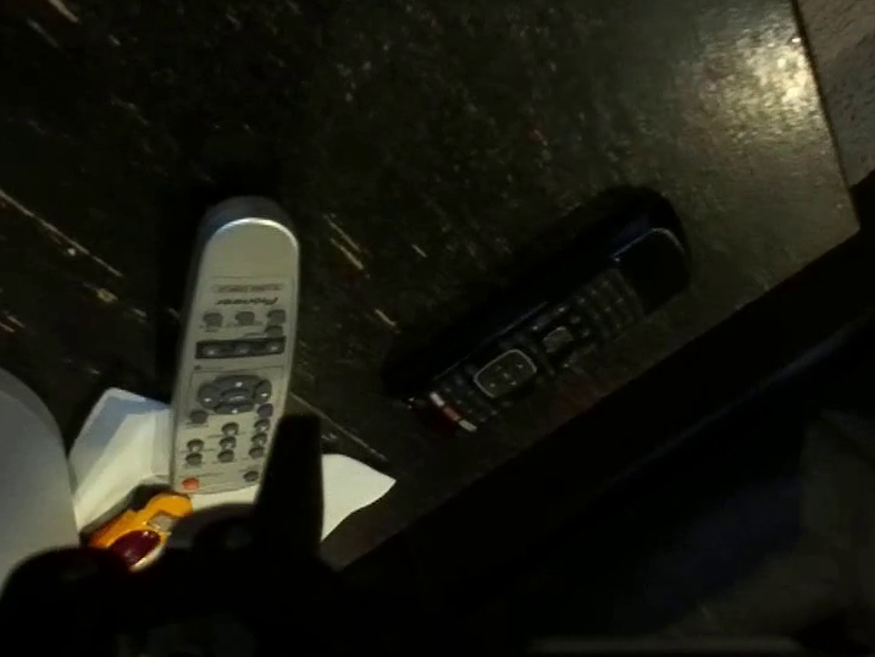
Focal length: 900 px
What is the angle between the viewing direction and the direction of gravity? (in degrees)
49 degrees
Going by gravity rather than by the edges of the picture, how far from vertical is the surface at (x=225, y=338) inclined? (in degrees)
88 degrees
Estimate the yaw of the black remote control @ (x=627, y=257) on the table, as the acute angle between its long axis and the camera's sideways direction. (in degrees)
33 degrees
